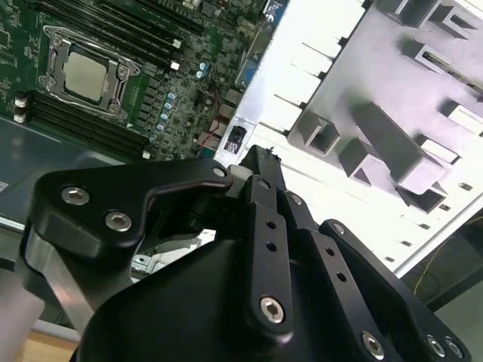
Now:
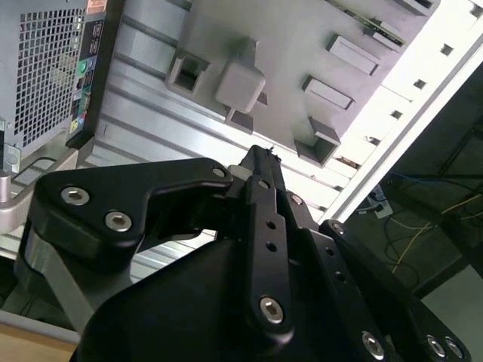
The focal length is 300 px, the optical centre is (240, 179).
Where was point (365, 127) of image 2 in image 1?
[461, 175]
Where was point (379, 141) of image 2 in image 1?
[470, 187]
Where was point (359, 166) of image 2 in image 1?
[449, 208]
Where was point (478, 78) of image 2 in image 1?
out of view
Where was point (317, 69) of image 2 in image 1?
[430, 129]
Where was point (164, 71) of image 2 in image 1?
[290, 128]
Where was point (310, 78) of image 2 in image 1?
[424, 138]
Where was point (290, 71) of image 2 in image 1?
[405, 131]
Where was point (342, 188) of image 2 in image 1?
[429, 227]
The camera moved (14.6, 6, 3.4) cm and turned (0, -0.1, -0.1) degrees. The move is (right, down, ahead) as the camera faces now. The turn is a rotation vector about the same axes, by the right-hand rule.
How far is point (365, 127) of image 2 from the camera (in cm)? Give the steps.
Same point in image 1: (461, 175)
Lens distortion: small
Corrected for the turn = (461, 175) rotated by (0, 0.1, 0.1) degrees = (462, 175)
Disparity in x = 462 − 365 = 97 px
Pixels from centre = 462 − 240 = 222 px
Depth = (focal length × move right − pixels from centre × move ahead) ÷ disparity = (300 × 14.6 − 222 × 3.4) ÷ 97 = (4380 − 754.8) ÷ 97 = 3625.2 ÷ 97 = 37.4 cm
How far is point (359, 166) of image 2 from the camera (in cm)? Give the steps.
Same point in image 1: (449, 208)
Lens distortion: small
Corrected for the turn = (449, 208) rotated by (0, 0.1, 0.1) degrees = (450, 208)
Disparity in x = 450 − 359 = 91 px
Pixels from centre = 450 − 240 = 210 px
Depth = (focal length × move right − pixels from centre × move ahead) ÷ disparity = (300 × 14.6 − 210 × 3.4) ÷ 91 = (4380 − 714) ÷ 91 = 3666 ÷ 91 = 40.3 cm
